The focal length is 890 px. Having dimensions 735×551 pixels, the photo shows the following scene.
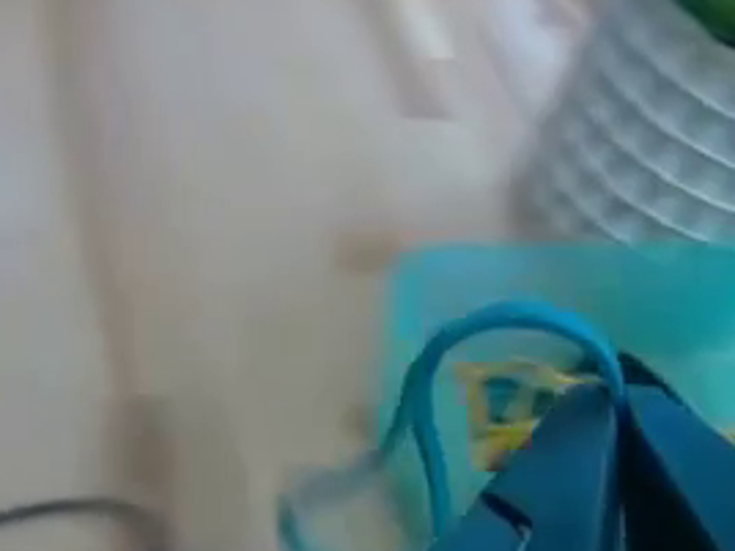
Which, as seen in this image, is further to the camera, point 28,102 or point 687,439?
point 28,102

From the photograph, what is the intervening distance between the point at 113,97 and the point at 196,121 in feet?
0.105

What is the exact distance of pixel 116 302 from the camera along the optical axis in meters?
0.312

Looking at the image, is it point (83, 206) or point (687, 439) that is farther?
point (83, 206)

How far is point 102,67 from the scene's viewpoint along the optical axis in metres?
0.394

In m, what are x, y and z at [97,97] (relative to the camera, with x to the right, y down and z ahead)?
(-0.103, -0.070, 0.380)

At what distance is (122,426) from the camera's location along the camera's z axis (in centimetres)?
28.2

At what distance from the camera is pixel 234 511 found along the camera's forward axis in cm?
27.0

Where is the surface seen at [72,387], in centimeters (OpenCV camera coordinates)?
(-8.5, 3.3, 28.7)

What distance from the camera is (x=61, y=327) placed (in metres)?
0.301

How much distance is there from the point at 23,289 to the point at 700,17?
9.60 inches

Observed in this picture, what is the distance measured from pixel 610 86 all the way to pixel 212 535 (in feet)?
0.676

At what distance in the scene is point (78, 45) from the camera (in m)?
0.401

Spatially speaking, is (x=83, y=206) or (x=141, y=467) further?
(x=83, y=206)

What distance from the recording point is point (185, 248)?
1.104 ft

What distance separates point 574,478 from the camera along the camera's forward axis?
77 millimetres

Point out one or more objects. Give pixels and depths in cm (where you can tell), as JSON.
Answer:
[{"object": "teal rubber band", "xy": [473, 352]}, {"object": "pot", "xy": [733, 119], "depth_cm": 29.4}]

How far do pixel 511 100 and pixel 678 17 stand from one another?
6.74 inches
